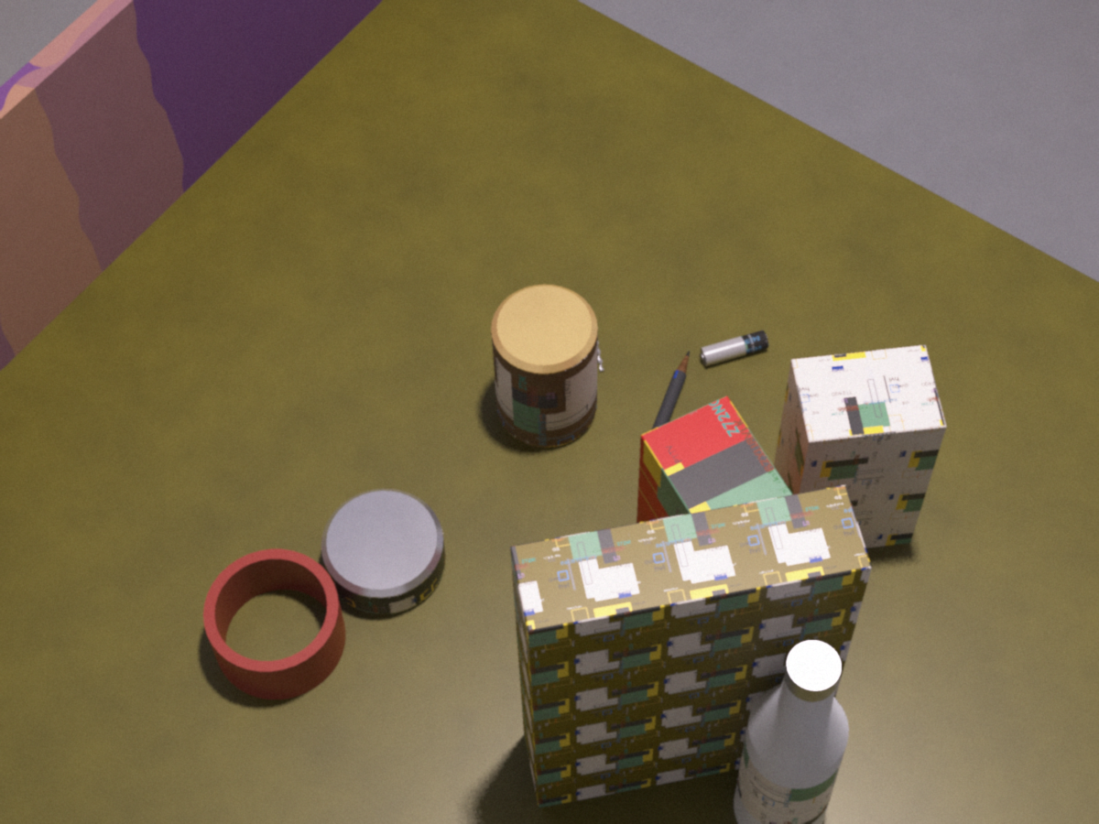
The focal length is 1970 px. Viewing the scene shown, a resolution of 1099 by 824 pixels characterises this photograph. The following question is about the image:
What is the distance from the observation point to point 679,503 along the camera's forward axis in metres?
1.241

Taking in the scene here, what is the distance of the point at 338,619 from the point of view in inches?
52.24

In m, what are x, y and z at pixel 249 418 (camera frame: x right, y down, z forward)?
(-0.222, 0.005, 1.458)

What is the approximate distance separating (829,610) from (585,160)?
0.574 meters

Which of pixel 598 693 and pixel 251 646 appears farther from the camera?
pixel 251 646

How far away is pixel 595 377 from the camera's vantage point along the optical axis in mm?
1408

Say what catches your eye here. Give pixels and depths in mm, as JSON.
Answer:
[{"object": "pen", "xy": [672, 394], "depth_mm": 1452}]

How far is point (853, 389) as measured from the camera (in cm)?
127.1

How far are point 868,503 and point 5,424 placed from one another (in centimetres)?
63.5

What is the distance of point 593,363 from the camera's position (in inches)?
54.30

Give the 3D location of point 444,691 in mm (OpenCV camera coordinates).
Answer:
(-72, 191, 1344)

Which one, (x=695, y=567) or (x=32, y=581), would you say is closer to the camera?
(x=695, y=567)

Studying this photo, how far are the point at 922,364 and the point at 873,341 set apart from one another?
20.6 cm

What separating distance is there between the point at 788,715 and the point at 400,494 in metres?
0.367

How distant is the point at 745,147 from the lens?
1.581 m

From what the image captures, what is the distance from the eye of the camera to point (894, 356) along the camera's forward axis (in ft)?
4.211

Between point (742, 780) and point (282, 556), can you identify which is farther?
point (282, 556)

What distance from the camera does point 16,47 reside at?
8.443 feet
